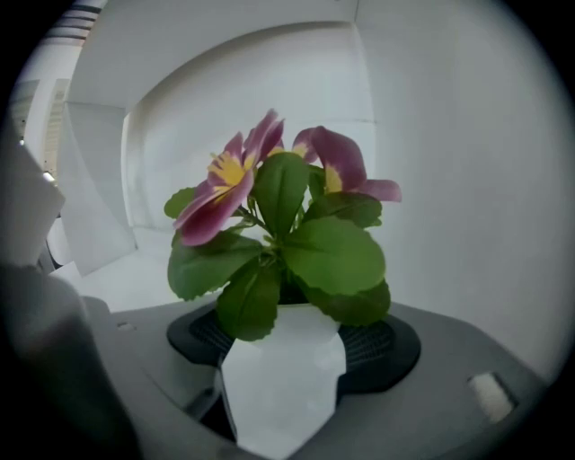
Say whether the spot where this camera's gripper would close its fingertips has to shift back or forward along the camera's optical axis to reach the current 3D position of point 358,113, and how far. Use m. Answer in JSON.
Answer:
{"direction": "forward", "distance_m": 0.051}

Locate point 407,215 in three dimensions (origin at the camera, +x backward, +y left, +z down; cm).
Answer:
(-17.5, -18.8, -2.0)

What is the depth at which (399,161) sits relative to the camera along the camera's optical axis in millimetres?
158

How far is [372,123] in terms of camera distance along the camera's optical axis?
156 mm

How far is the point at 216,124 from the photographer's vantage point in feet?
0.706

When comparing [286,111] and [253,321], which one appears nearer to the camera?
[253,321]

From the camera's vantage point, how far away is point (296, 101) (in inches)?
6.82

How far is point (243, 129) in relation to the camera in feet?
0.683

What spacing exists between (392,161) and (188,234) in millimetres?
249

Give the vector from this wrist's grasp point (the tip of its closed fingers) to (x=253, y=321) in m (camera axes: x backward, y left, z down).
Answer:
(0.053, 0.009, -0.010)

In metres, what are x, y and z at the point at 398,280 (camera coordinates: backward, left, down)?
(-0.209, -0.210, 0.102)

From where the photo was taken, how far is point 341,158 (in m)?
0.062

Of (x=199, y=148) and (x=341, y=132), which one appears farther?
(x=199, y=148)

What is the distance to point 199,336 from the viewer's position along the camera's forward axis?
0.044 metres

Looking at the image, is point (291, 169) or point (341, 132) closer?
point (291, 169)

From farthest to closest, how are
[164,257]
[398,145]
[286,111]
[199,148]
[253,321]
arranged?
[164,257] > [199,148] > [286,111] > [398,145] > [253,321]

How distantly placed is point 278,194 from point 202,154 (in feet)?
0.955

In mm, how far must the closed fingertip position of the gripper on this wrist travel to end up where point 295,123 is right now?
235

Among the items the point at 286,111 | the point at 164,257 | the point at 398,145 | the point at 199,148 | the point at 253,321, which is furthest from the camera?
the point at 164,257

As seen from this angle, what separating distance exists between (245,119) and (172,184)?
0.873 feet

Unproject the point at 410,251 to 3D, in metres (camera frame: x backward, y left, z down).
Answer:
(-0.188, -0.210, 0.041)

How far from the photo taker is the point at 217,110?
0.670 ft

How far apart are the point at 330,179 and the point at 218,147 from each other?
265mm

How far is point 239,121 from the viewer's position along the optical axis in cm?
20.5

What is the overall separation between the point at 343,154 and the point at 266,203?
0.047 metres

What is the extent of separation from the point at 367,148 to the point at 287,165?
0.185m

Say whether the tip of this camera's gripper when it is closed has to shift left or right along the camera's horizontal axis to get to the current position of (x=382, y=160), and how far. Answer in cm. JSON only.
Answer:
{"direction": "right", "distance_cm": 14.5}
